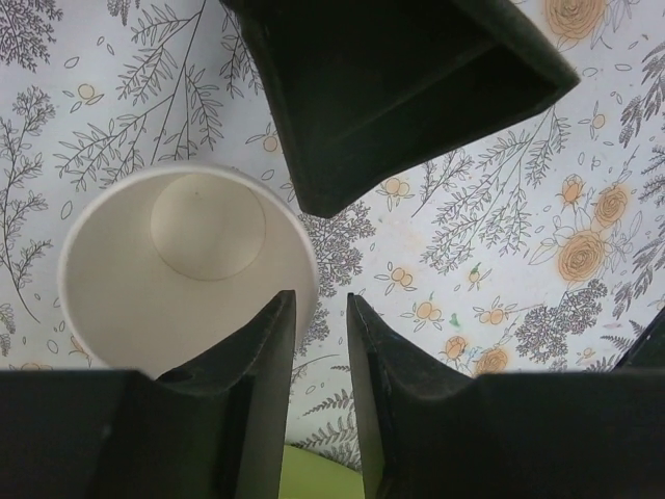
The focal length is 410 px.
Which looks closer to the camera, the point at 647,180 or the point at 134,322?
the point at 134,322

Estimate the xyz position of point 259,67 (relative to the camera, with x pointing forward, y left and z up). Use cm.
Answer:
(7.4, 1.2, 3.4)

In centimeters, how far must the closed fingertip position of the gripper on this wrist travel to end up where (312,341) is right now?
13.9

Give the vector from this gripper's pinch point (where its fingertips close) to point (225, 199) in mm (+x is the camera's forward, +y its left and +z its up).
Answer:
(82, 55, 49)

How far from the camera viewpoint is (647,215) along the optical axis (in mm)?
306

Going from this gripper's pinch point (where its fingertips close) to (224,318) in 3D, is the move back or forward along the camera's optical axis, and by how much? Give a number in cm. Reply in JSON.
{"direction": "forward", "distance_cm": 5.6}

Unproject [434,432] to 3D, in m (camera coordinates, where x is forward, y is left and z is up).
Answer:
(0.046, -0.013, -0.021)

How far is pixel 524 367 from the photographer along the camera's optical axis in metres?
0.33

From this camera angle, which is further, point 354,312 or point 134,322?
point 134,322

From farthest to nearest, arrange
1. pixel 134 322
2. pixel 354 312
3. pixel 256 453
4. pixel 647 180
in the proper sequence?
1. pixel 647 180
2. pixel 134 322
3. pixel 354 312
4. pixel 256 453

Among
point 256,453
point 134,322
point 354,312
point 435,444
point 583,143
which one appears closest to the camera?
point 435,444

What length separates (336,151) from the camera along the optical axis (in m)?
0.11

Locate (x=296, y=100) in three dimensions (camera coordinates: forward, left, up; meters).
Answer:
(0.088, 0.006, 0.033)

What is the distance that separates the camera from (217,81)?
0.22 meters

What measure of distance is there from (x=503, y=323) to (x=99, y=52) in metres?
0.31

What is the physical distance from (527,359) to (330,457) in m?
0.18

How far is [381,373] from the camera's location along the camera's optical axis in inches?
3.05

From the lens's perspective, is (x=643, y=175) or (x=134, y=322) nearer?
(x=134, y=322)

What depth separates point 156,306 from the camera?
192mm

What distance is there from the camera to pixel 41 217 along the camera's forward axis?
0.725ft

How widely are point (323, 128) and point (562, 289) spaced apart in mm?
288

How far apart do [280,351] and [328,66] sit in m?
0.07

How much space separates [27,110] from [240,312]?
0.15 metres

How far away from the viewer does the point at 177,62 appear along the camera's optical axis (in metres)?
0.21

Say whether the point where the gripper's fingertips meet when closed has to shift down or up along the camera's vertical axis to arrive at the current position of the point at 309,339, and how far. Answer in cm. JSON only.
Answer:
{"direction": "down", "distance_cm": 4.1}

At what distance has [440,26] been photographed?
0.07m

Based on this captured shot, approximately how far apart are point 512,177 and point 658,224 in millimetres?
140
